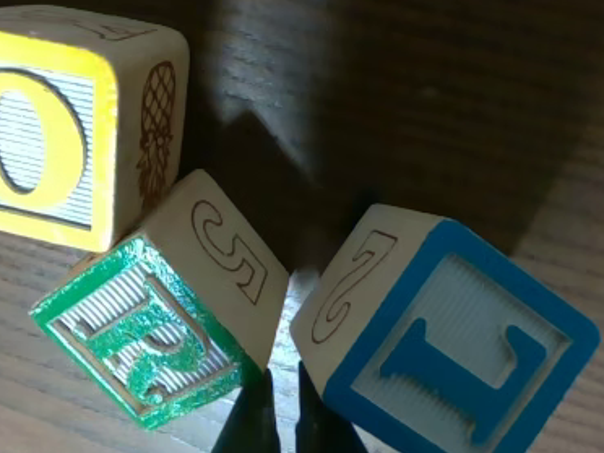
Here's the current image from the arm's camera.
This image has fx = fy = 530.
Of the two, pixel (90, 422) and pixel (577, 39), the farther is pixel (90, 422).
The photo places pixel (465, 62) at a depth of 8.8 cm.
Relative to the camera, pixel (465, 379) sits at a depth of 7.7 cm.
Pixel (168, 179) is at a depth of 9.5 cm.
